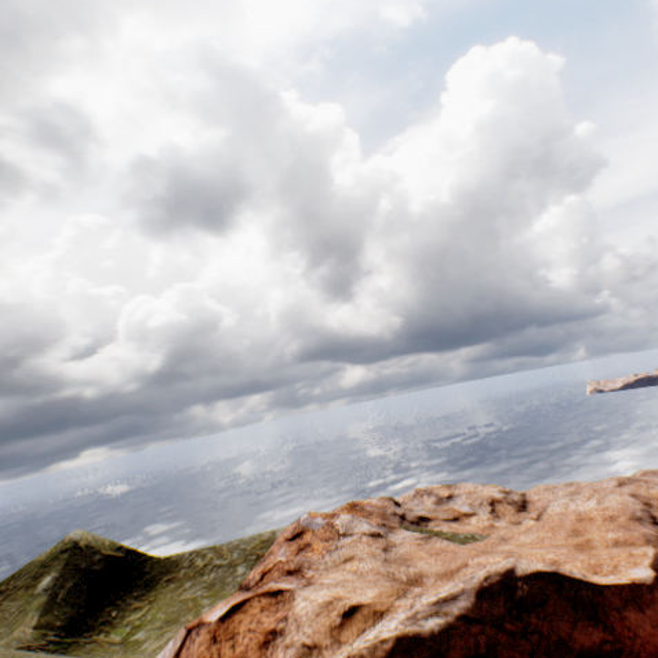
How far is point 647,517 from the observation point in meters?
31.9

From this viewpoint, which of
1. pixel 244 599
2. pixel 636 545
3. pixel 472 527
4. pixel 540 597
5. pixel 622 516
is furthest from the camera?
pixel 472 527

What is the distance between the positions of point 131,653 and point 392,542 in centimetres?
1403

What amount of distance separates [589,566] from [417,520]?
15.7 meters

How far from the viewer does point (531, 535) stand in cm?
3229

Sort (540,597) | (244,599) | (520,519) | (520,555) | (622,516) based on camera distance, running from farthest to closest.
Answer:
(520,519) → (622,516) → (520,555) → (244,599) → (540,597)

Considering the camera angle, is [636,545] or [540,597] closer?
[540,597]

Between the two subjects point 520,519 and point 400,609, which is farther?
point 520,519

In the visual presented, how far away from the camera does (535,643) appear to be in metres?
16.2

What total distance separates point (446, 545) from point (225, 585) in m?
13.3

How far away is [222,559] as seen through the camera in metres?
30.7

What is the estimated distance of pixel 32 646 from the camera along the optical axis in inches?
959

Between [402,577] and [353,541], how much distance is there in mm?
4005

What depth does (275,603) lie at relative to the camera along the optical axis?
751 inches

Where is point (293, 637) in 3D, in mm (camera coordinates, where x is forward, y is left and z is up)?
(16668, 1112, -10780)

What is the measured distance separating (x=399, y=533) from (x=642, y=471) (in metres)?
33.5

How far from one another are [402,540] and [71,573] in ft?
64.4

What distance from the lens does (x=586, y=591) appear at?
17.2m

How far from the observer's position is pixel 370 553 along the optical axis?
2375 centimetres

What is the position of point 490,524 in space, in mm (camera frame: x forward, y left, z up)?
(36046, -13221, -15714)

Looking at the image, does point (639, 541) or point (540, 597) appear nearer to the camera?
point (540, 597)

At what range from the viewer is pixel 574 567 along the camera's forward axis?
2102cm

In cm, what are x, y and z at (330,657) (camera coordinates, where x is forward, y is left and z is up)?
(1524, -18, -1051)
